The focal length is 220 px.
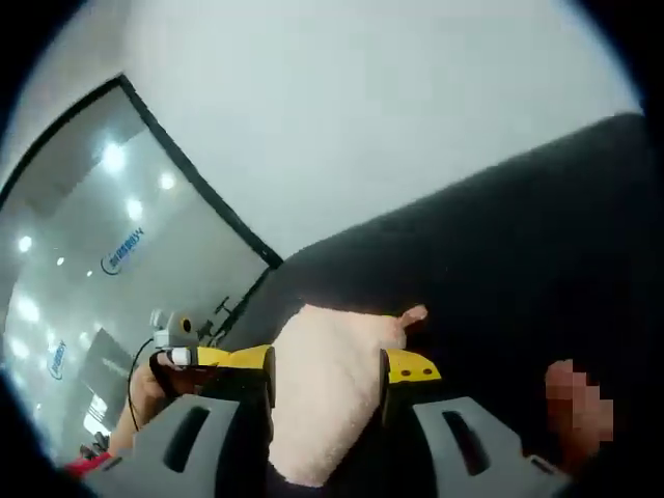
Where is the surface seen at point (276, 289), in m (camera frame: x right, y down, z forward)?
(-0.167, 0.127, 0.657)

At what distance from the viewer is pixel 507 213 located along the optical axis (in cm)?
19.4

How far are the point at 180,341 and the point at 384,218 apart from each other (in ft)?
1.56

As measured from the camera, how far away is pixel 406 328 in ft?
0.65

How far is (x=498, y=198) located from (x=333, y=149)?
34.1 cm

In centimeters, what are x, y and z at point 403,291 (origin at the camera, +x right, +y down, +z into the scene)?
(8.6, 5.0, 24.8)

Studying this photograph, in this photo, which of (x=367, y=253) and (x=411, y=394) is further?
(x=367, y=253)

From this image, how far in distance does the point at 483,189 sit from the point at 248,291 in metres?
0.88

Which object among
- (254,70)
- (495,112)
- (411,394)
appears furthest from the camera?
(254,70)

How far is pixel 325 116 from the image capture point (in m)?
0.39

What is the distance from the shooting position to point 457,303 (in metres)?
0.17

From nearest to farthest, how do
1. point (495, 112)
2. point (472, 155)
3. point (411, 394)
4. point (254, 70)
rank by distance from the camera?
point (411, 394) → point (495, 112) → point (472, 155) → point (254, 70)

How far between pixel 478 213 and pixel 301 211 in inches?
19.75

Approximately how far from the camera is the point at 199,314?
727 mm

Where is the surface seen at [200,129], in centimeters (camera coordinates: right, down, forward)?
(-45.5, -42.1, 58.9)

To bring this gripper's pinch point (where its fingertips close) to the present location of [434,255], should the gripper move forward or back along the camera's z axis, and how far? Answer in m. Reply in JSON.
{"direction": "forward", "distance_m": 0.125}

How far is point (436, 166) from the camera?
0.35 metres

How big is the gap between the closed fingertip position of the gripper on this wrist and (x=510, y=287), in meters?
0.14

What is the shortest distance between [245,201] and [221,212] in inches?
6.81

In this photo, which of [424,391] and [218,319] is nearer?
[424,391]

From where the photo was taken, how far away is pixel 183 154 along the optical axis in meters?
0.75

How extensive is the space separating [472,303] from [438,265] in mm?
80

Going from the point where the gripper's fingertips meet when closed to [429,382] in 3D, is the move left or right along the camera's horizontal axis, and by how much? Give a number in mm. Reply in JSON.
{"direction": "right", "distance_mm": 26}

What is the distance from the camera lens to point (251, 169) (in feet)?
2.02

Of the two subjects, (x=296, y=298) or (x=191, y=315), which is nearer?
(x=296, y=298)

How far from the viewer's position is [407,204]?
443 millimetres

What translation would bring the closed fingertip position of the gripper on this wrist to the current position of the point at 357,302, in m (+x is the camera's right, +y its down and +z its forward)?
(0.027, 0.020, 0.174)
